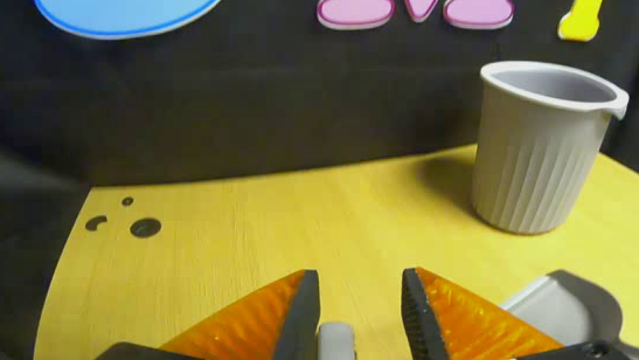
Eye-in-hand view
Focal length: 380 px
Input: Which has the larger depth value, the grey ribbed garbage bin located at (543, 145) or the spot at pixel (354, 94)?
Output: the spot at pixel (354, 94)
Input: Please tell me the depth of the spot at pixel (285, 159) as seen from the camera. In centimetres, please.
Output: 57.2 cm
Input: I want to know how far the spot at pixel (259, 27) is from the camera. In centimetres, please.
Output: 41.2 cm
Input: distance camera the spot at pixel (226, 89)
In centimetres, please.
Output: 46.4 cm
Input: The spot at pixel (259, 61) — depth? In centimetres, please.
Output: 44.5 cm
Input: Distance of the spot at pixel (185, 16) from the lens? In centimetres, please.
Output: 36.5 cm
